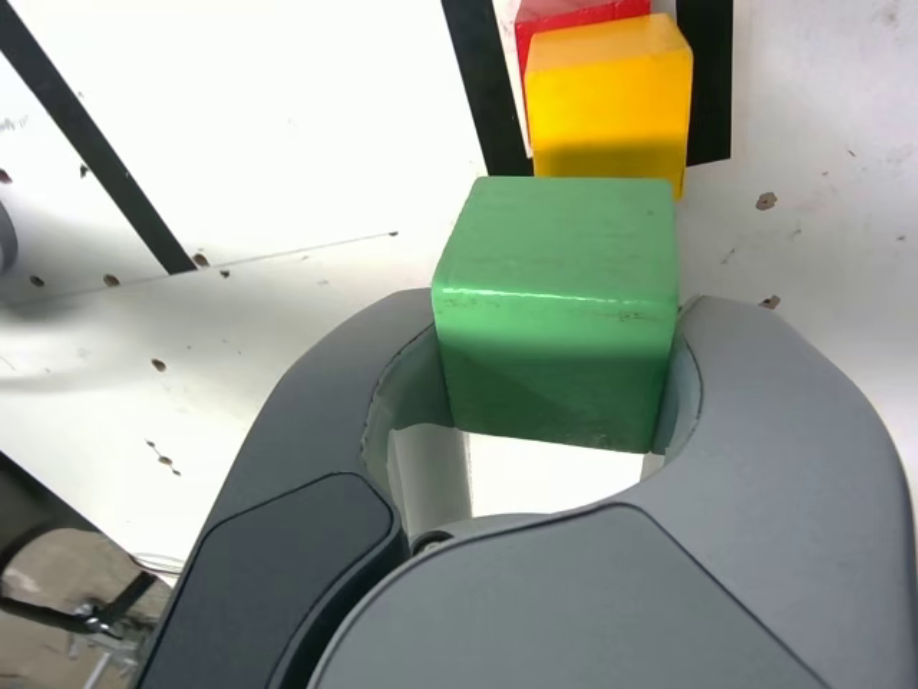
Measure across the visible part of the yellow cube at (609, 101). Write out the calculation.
Physical span ≈ 4.0 cm
Edge pixels: (527, 95), (688, 107)
Apparent span = √((688 − 527)² + (107 − 95)²) = 161 px
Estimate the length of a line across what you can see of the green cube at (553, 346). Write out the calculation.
Physical span ≈ 5.3 cm
Edge pixels: (551, 440), (558, 178)
Apparent span = √((558 − 551)² + (440 − 178)²) = 262 px
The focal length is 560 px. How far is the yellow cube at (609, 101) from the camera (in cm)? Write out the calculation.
Depth = focal length × physical span / apparent span = 560 × 4.0 / 161 = 13.9 cm
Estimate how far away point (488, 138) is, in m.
0.23
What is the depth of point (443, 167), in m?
0.24
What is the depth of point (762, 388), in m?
0.08
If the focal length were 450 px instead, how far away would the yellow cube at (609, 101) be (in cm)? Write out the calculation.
Depth = focal length × physical span / apparent span = 450 × 4.0 / 161 = 11.2 cm
